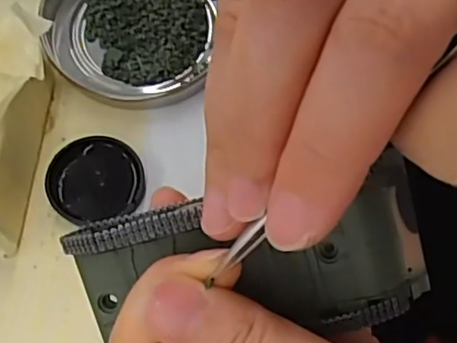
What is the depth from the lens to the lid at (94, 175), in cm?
22.7
